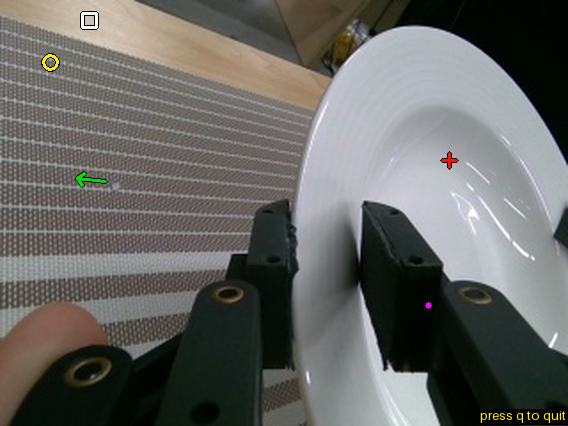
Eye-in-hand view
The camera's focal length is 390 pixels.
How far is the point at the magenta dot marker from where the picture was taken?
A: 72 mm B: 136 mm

A

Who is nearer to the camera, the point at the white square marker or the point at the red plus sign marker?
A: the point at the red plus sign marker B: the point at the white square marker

A

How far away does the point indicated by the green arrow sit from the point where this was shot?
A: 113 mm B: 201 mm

B

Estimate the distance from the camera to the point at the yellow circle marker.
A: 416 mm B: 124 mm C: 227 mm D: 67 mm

C

